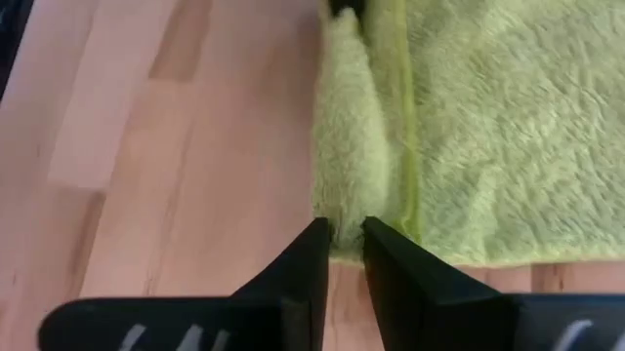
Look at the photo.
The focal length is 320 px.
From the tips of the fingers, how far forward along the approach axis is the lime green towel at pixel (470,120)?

5.4 cm

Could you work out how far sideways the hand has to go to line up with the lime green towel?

6.4 cm to the right

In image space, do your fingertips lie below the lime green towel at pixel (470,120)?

yes

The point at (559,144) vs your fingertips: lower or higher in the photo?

higher

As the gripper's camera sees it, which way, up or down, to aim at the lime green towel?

up

